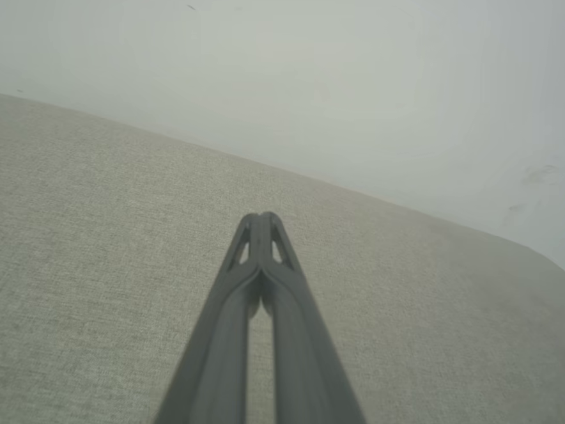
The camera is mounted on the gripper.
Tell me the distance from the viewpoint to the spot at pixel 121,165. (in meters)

approx. 0.326 m

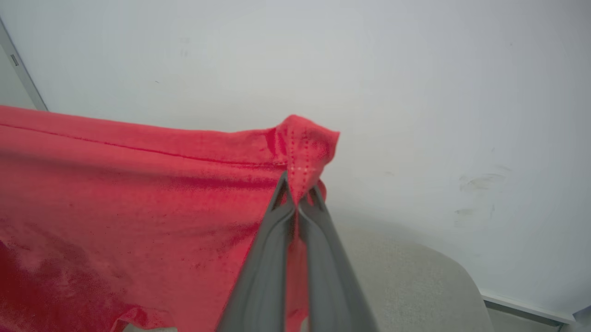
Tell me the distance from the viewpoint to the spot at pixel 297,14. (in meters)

approx. 0.414 m

